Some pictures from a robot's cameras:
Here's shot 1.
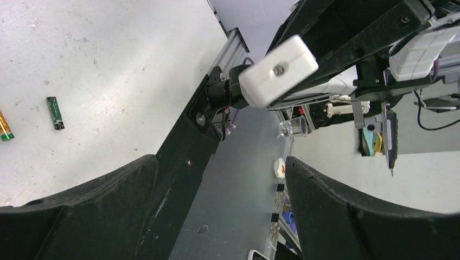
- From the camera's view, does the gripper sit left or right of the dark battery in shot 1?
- right
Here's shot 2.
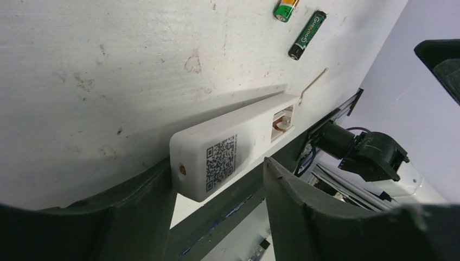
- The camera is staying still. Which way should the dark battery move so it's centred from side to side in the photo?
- left
